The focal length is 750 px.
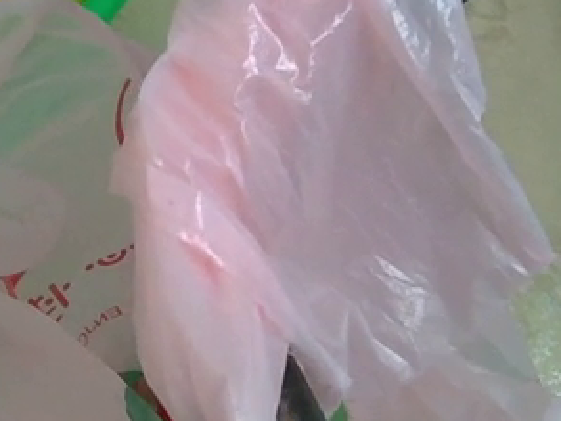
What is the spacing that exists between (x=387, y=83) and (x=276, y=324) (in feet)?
0.106

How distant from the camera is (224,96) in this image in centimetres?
8.0

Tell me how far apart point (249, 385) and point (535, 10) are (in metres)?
0.514

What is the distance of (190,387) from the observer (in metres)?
0.071

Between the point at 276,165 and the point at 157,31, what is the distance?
1.316ft

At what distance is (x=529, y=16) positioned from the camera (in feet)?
1.710

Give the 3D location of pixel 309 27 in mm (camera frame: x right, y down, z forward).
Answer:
(3, -21, 83)

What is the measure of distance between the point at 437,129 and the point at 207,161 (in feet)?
0.101

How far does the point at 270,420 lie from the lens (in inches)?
2.82

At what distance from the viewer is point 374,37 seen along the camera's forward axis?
0.086 metres

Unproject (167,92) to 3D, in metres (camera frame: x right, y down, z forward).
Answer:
(-0.012, -0.013, 0.079)

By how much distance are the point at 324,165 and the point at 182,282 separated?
0.027 m

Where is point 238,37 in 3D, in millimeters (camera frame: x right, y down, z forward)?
(-5, -19, 81)

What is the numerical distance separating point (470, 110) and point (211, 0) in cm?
3.4

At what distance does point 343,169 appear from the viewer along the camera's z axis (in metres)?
0.093

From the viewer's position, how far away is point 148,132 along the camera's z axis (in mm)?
77

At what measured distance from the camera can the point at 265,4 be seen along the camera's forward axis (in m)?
0.081

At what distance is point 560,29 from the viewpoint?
20.42 inches
